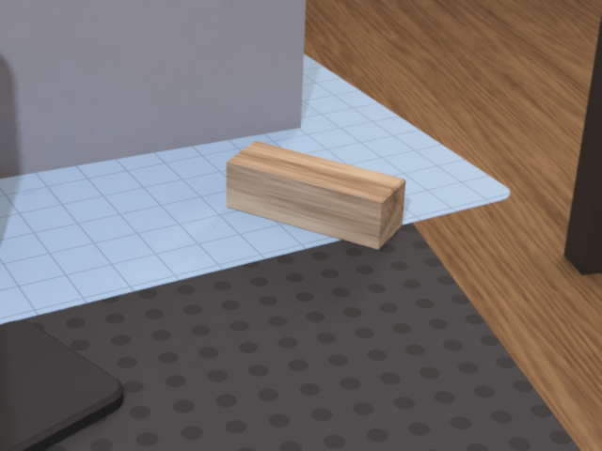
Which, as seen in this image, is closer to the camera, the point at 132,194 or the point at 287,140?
the point at 132,194

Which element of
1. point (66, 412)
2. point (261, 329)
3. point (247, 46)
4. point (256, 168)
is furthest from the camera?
point (247, 46)

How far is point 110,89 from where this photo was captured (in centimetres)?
67.1

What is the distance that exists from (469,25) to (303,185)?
288.2cm

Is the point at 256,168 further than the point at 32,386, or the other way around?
the point at 256,168

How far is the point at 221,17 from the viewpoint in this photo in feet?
2.237

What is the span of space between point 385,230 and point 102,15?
0.616ft

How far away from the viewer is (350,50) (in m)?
3.207

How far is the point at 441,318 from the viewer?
1.836ft

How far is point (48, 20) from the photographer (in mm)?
638

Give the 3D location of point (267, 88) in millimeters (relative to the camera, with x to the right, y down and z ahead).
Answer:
(-19, -79, 716)

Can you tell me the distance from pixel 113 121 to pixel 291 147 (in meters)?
0.104

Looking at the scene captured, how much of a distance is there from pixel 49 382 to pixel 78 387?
0.040 ft

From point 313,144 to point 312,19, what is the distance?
2743 millimetres

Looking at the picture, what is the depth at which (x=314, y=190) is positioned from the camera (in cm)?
61.3

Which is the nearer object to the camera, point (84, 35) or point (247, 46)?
point (84, 35)

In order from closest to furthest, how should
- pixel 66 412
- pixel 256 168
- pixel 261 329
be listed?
pixel 66 412 → pixel 261 329 → pixel 256 168

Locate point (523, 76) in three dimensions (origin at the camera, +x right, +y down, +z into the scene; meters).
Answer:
(0.554, -0.371, 3.087)

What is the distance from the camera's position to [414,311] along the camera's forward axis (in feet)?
1.849

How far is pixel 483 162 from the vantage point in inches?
103.88

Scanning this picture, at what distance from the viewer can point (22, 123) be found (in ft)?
2.154

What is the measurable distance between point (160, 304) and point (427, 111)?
235.6cm

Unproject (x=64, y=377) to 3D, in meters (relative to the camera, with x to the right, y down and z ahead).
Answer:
(-0.095, 0.061, 0.495)
